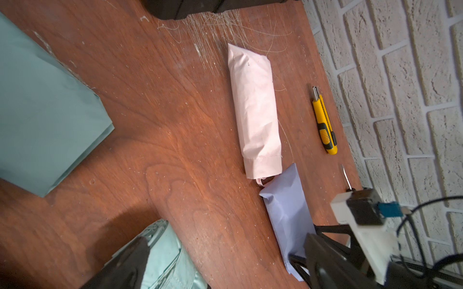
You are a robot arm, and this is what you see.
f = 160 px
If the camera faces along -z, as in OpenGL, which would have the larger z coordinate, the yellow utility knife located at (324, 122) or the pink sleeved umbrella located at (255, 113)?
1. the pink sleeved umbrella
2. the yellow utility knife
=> 1
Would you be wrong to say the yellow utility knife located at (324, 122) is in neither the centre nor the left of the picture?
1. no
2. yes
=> 1
